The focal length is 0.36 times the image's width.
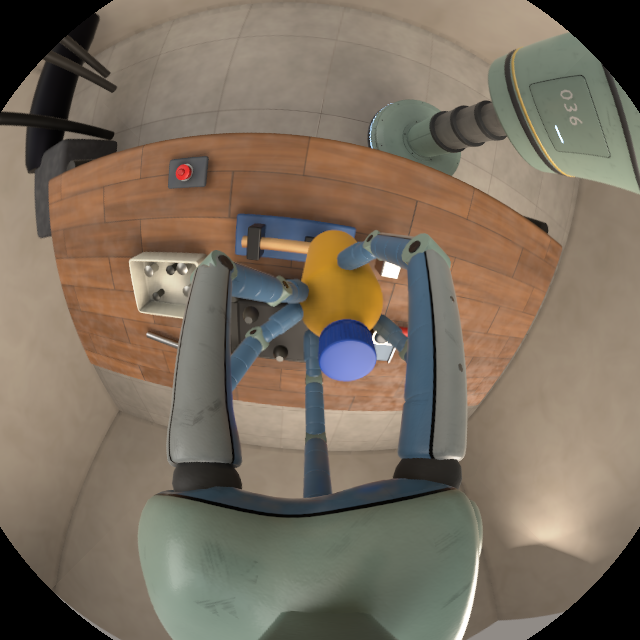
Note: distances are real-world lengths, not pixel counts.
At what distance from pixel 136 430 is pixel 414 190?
3375mm

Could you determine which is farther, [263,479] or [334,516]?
[263,479]

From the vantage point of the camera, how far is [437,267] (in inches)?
2.44

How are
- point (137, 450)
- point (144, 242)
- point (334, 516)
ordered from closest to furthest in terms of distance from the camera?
point (334, 516)
point (144, 242)
point (137, 450)

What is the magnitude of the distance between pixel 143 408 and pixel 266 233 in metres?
2.857

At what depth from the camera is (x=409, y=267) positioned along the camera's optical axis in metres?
0.072

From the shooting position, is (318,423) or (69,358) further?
(69,358)

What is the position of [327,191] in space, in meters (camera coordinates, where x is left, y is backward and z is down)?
(-0.013, -0.367, -0.230)

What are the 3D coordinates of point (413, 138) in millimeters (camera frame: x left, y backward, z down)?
(-370, -657, -719)

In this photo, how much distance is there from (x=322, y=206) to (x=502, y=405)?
2.712 metres

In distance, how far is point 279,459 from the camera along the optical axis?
223.2 centimetres

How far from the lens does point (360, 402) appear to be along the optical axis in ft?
2.189

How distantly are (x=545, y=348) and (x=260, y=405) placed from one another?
274.9 centimetres

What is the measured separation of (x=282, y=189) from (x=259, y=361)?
1.328ft

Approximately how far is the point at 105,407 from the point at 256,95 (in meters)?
3.437

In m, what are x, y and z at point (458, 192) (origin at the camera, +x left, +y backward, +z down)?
(-0.284, -0.360, -0.261)

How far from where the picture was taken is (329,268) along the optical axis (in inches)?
6.08

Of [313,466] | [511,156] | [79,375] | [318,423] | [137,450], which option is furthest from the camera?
[137,450]

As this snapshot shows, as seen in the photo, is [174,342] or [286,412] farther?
[286,412]

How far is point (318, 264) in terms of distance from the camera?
0.168 meters

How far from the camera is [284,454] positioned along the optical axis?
2299 millimetres

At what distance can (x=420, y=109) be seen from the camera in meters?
0.624

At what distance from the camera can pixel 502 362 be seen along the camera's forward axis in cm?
62.8
